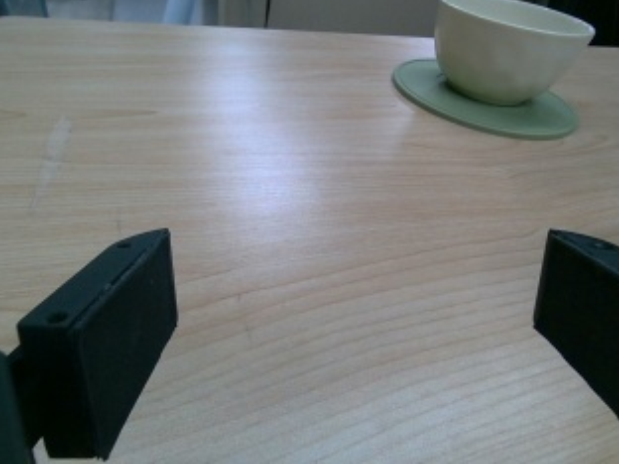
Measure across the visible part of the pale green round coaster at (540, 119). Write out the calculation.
Actual size ≈ 15.2 cm
Edge pixels: (394, 77), (575, 128)
Size in pixels = √((575 − 394)² + (128 − 77)²) = 188 px
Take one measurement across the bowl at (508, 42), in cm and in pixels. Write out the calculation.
Actual size ≈ 10.3 cm
Edge pixels: (435, 34), (568, 67)
Size in pixels = √((568 − 435)² + (67 − 34)²) = 137 px
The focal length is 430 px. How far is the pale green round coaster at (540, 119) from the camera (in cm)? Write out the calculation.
Distance = focal length × actual size ÷ size in pixels = 430 × 15.2 ÷ 188 = 34.8 cm
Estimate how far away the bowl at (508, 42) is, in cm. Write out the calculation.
Distance = focal length × actual size ÷ size in pixels = 430 × 10.3 ÷ 137 = 32.3 cm
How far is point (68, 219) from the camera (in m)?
0.189
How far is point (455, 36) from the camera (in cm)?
32.2
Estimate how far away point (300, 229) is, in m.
0.206
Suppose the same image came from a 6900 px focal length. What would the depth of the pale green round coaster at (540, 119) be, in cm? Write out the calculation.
Distance = focal length × actual size ÷ size in pixels = 6900 × 15.2 ÷ 188 = 557.9 cm
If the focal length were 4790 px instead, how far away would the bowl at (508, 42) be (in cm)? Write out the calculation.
Distance = focal length × actual size ÷ size in pixels = 4790 × 10.3 ÷ 137 = 360.1 cm
